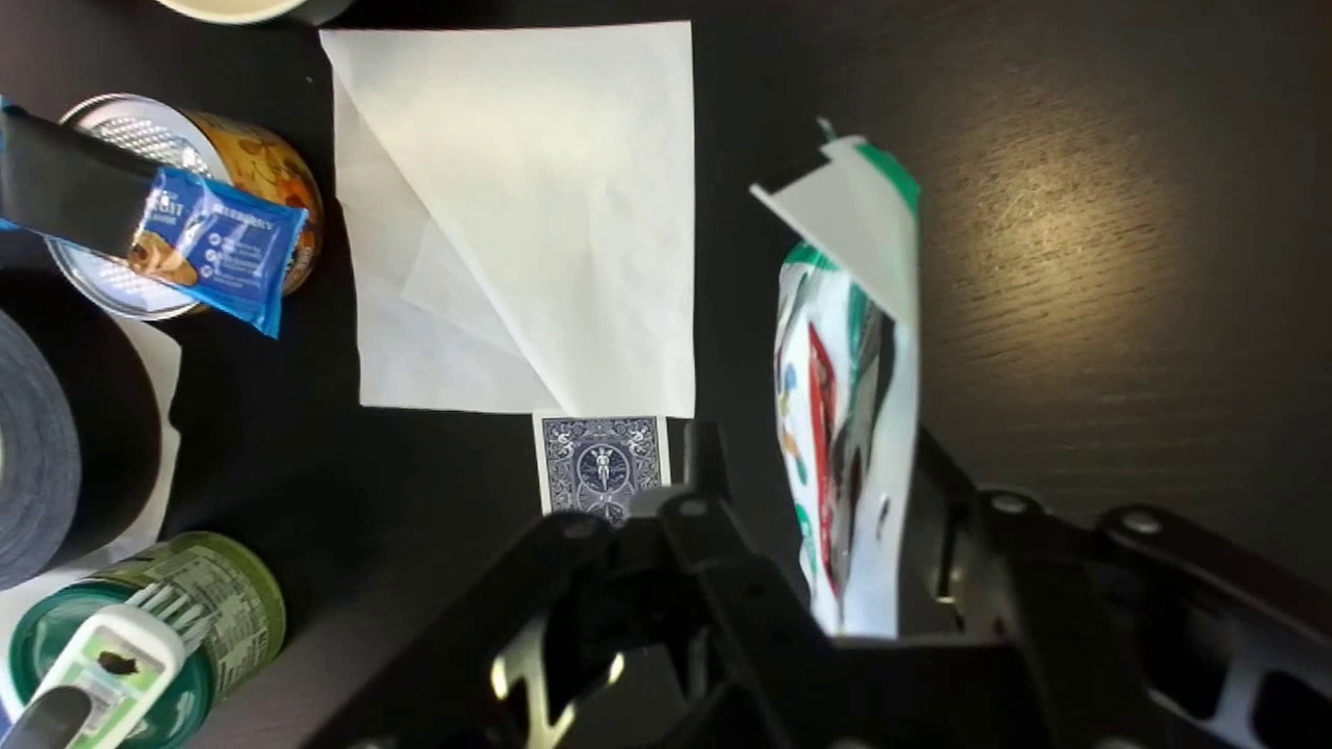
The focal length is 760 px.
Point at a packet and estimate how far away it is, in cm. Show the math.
Pixel: (214, 237)
Edge pixels: (140, 225), (284, 272)
Apparent size = √((284 - 140)² + (272 - 225)²) = 151 px
True size ≈ 5.9 cm
Depth = focal length × true size / apparent size = 760 × 5.9 / 151 = 29.7 cm
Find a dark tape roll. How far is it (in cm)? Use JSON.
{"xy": [80, 424], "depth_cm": 34.5}
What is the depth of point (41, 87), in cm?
36.1
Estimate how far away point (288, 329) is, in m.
0.37
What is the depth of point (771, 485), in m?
0.34
